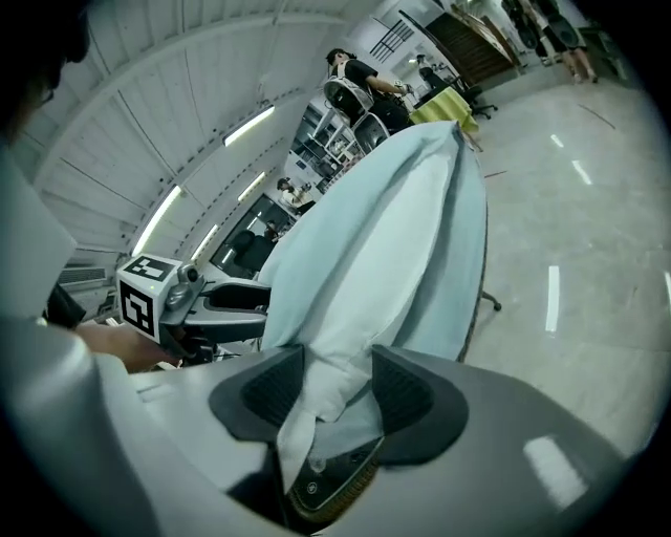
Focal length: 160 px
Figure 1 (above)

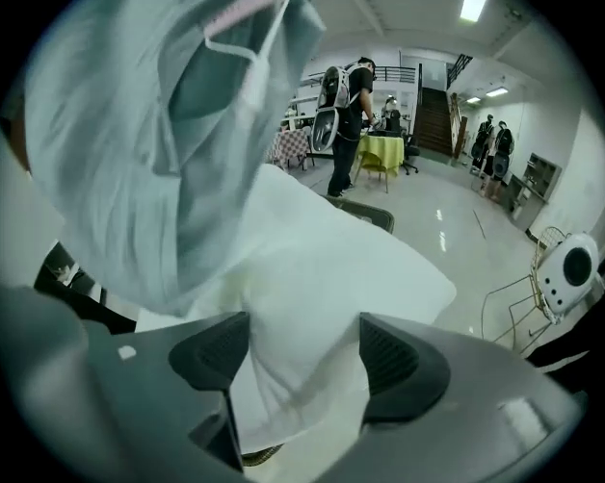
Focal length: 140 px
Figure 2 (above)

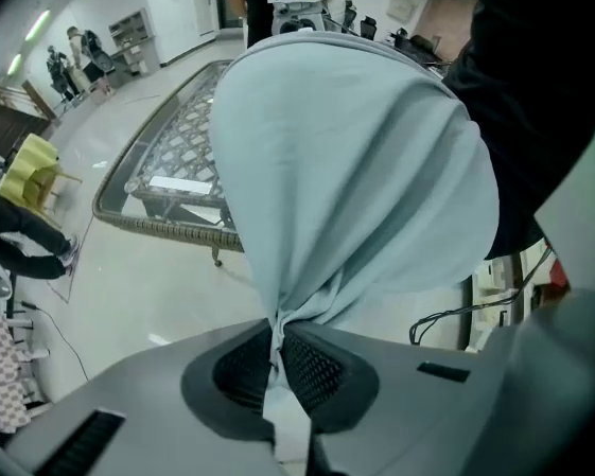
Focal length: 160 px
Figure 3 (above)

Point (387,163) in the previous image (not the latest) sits 4.7 ft from the camera.
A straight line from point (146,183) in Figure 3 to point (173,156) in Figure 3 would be 0.2 ft long.
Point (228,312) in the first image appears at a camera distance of 0.5 ft.
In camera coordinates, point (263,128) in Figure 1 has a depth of 9.3 ft.
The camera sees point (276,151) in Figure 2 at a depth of 7.1 ft.
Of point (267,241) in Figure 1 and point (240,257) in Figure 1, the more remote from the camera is point (267,241) in Figure 1.
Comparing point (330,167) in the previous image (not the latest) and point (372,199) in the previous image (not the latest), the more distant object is point (330,167) in the previous image (not the latest).
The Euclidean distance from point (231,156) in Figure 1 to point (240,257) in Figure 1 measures 10.4 ft.
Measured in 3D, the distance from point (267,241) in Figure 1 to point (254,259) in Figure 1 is 0.9 ft.
